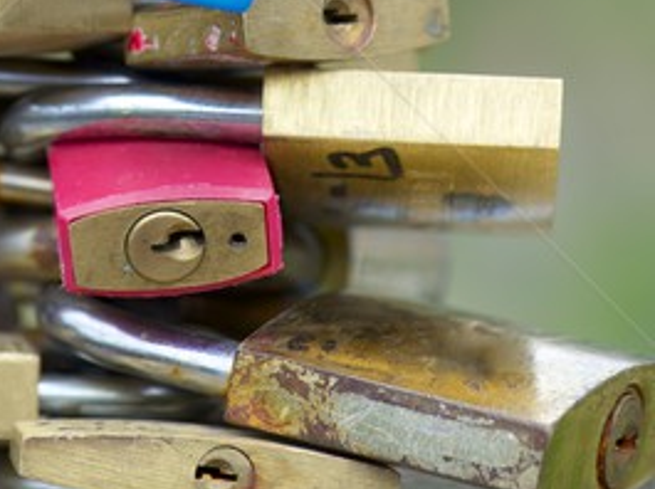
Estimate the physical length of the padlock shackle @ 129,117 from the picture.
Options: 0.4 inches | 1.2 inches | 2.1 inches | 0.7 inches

1.2 inches

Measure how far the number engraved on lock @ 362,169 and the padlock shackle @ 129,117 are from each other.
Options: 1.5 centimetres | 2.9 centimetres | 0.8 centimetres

2.9 centimetres

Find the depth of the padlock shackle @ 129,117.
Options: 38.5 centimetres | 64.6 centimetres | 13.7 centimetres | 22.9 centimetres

38.5 centimetres

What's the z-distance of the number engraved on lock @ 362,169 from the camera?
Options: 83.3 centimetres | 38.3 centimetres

38.3 centimetres

